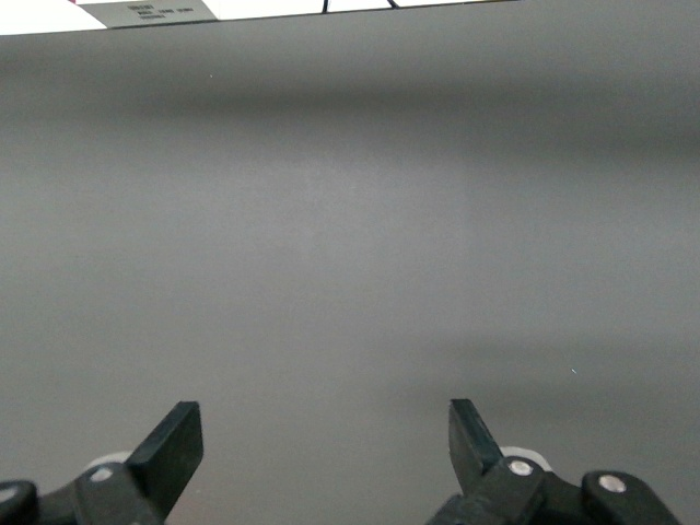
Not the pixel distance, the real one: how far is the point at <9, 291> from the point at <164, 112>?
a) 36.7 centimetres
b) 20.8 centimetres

a

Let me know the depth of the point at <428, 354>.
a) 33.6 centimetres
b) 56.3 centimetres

b

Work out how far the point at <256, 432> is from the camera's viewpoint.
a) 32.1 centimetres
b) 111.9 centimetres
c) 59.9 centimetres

c

